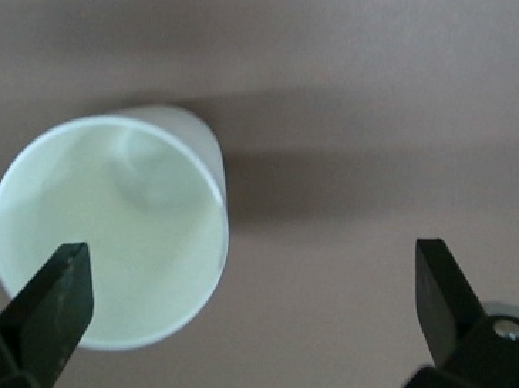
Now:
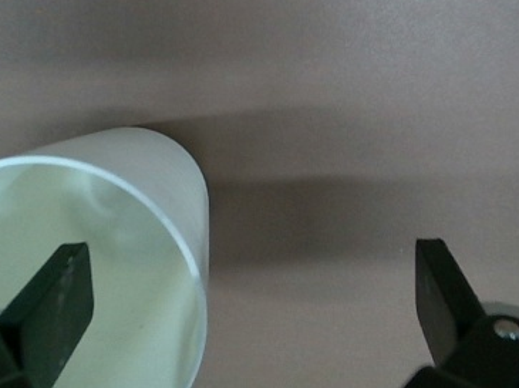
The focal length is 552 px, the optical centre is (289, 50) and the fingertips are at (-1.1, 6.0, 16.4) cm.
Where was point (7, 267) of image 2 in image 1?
[70, 217]
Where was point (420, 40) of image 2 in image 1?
[392, 33]
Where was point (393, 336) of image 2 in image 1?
[375, 275]
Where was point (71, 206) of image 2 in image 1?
[113, 172]
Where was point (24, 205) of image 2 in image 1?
[79, 169]
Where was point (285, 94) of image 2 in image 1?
[283, 78]
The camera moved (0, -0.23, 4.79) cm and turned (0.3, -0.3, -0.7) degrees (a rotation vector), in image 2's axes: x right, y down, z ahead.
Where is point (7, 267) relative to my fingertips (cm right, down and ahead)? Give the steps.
Match in image 1: (70, 217)
Lens distortion: small
Corrected for the turn = (70, 217) rotated by (-0.3, 0.3, 0.7) degrees = (71, 217)
Parallax in x = 71 - 7 = 64 px
Pixels from centre = 71 - 289 = -218 px
Depth = (focal length * move right - pixels from centre * move ahead) / parallax = (552 * 0 - (-218) * 4.79) / 64 = (0 - (-1044.22)) / 64 = 1044.22 / 64 = 16.3 cm
Right of the camera: about -8.5 cm
Down from the camera: about 6.5 cm
Offset = (right, down, depth) - fingertips = (-8.5, 6.5, 16.3) - (-1.1, 6.0, 16.4) = (-7.4, 0.5, -0.1) cm
Would closing now pinch that exact spot? no
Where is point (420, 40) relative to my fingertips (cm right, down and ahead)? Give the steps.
Match in image 1: (392, 33)
Lens distortion: small
Corrected for the turn = (392, 33) rotated by (-0.3, 0.3, 0.7) degrees = (395, 37)
Parallax in x = 395 - 420 = -25 px
Pixels from centre = 395 - 289 = 106 px
Depth = (focal length * move right - pixels from centre * move ahead) / parallax = (552 * 0 - 106 * 4.79) / (-25) = (0 - 507.74) / (-25) = -507.74 / (-25) = 20.3 cm
Right of the camera = (x - centre x) * depth / focal length = (420 - 289) * 20.3 / 552 = 4.8 cm
Down from the camera = (y - centre y) * depth / focal length = (40 - 50) * 20.3 / 552 = -0.4 cm
Offset = (right, down, depth) - fingertips = (4.8, -0.4, 20.3) - (-1.1, 6.0, 16.4) = (5.9, -6.4, 3.9) cm
Would closing now pinch that exact spot? no
